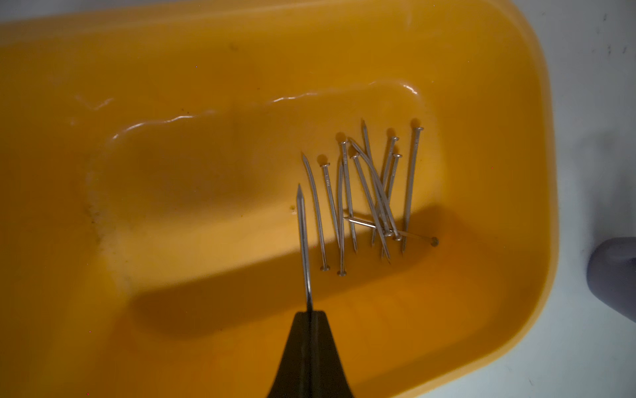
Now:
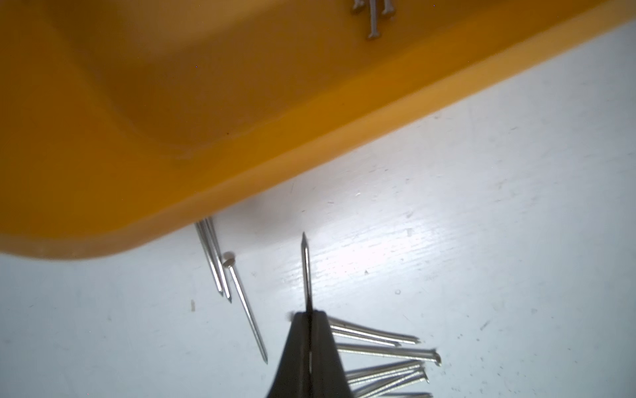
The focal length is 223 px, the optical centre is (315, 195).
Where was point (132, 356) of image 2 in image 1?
out of view
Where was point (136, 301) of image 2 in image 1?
out of view
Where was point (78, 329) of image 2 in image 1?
out of view
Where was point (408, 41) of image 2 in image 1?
[356, 295]
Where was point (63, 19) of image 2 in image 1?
[121, 303]
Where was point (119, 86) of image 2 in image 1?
[155, 339]
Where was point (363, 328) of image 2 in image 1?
out of view
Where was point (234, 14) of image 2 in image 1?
[245, 289]
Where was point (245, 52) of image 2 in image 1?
[251, 310]
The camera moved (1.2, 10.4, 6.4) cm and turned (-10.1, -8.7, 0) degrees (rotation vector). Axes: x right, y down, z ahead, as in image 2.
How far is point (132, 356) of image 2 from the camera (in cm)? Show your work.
In image 1: out of view, so can't triangulate
Depth ≈ 14.4 cm
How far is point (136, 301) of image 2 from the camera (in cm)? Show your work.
In image 1: out of view, so can't triangulate
Depth ≈ 13.3 cm
